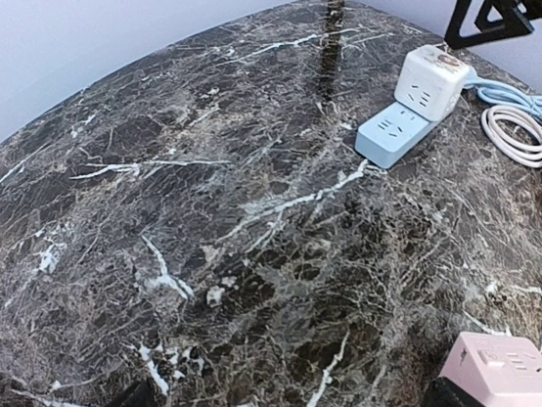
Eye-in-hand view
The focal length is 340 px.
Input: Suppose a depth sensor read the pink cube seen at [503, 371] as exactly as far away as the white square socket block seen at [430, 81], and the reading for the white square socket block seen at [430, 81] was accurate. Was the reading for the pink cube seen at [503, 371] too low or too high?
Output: Too high
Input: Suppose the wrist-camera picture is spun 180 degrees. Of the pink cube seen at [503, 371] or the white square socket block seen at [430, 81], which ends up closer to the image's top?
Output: The pink cube
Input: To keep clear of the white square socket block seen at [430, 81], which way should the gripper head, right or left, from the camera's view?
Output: Left
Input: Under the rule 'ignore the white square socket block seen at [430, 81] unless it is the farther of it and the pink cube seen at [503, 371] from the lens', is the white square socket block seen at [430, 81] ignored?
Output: No
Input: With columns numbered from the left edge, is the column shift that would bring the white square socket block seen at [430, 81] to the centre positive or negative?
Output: Negative
